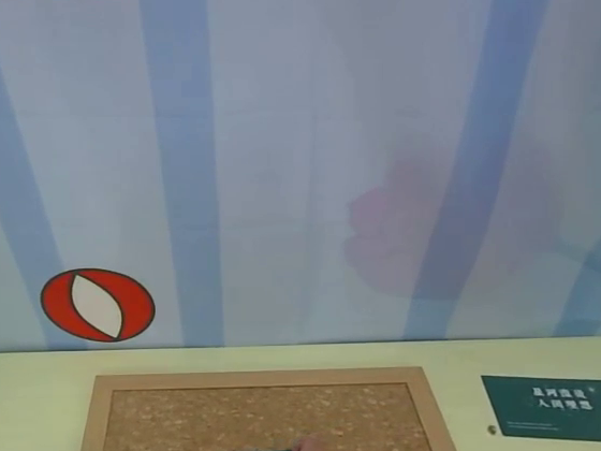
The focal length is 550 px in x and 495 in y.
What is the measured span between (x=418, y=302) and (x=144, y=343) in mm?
355

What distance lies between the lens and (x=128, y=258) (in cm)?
61.2

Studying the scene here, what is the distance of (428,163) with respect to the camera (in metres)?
0.592

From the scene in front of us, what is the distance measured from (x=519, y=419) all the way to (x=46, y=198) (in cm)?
58.8

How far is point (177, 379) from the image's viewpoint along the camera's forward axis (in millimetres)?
647

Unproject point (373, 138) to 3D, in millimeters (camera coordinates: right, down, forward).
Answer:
(66, -90, 565)

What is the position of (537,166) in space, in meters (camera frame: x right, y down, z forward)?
(0.228, -0.062, 0.616)

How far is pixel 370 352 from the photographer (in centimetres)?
72.4

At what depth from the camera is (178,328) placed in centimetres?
69.1

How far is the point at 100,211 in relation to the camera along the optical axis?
570mm

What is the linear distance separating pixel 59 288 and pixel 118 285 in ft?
0.240

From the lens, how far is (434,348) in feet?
2.455

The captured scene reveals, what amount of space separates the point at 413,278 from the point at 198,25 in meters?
0.397

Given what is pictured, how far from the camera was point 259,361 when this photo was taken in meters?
0.685

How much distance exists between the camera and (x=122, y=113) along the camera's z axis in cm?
50.9

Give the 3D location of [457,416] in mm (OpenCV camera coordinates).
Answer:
(175, 240, 651)

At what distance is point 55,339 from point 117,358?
90 mm
